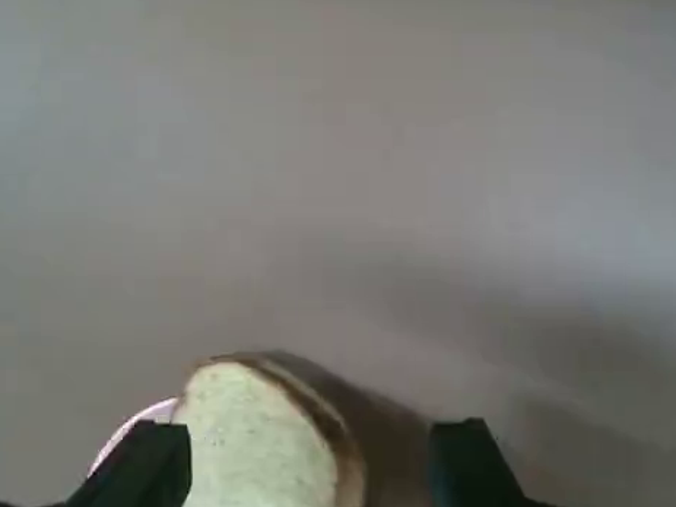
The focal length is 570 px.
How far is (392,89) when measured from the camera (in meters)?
0.29

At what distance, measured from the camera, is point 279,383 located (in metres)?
0.25

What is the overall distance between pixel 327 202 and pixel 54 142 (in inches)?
8.83

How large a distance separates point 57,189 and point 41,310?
3.37 inches

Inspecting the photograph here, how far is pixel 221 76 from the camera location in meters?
0.34

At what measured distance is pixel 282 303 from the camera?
12.28 inches

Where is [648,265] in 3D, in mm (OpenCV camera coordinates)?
(131, 5, 235)

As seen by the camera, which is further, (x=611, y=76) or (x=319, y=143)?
(x=319, y=143)

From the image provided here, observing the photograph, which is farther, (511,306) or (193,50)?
(193,50)

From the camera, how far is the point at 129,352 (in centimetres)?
35.8

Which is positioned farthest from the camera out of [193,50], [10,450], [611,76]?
[10,450]

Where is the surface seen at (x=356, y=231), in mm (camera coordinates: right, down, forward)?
(10, -11, 295)

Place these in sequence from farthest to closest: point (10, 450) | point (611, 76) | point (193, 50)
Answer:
point (10, 450)
point (193, 50)
point (611, 76)

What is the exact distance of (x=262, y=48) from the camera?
0.33 meters

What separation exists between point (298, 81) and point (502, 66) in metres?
0.11

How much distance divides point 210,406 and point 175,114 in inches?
7.32

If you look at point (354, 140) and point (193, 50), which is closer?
point (354, 140)

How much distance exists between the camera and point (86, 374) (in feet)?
1.23

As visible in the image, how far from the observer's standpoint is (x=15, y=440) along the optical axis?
1.313ft

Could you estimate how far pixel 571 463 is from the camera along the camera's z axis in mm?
243

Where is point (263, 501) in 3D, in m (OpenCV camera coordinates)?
(-0.033, 0.110, 0.249)

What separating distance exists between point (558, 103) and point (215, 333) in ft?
0.72

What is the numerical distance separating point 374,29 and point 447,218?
10.9cm
